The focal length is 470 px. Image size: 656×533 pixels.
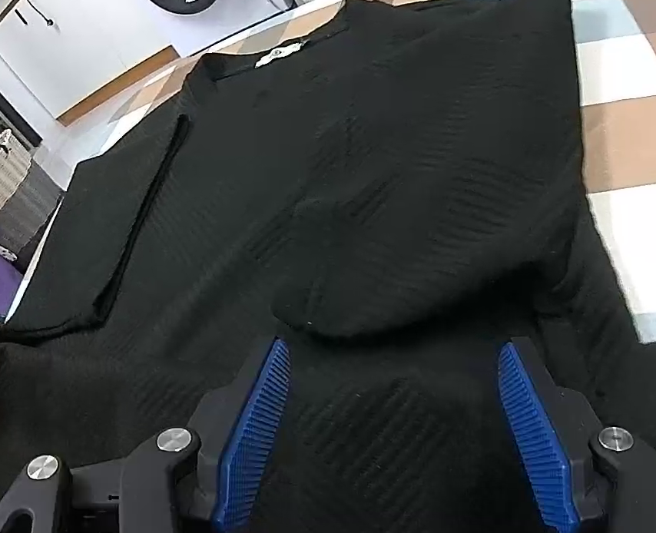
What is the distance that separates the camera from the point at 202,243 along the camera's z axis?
0.31m

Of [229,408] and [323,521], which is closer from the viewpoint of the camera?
[229,408]

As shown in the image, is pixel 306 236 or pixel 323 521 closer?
pixel 323 521

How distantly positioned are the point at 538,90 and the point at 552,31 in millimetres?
65

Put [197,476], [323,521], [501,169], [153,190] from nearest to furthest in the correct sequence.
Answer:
1. [197,476]
2. [323,521]
3. [501,169]
4. [153,190]

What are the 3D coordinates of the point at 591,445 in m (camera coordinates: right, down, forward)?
(0.046, 0.033, 0.070)

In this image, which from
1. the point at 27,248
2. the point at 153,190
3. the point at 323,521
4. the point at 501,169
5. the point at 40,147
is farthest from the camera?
the point at 40,147

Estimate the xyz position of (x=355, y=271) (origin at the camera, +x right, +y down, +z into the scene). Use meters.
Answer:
(0.013, 0.002, 0.220)

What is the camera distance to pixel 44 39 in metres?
2.10

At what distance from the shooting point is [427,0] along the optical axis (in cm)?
36.1

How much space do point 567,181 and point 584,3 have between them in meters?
0.21

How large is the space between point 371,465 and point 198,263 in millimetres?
185

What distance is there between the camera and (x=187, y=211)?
1.108 feet

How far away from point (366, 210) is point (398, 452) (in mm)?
125

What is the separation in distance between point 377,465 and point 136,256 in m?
0.26

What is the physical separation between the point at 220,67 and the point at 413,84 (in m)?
0.26

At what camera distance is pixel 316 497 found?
0.517ft

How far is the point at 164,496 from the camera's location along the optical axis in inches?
2.62

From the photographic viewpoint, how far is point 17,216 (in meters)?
1.40

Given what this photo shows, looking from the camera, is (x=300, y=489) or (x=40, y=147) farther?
(x=40, y=147)

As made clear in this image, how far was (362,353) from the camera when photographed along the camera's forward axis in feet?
0.66

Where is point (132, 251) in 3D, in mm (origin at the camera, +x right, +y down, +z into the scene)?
(-156, -10, 348)

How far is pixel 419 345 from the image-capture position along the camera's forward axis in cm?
18.9
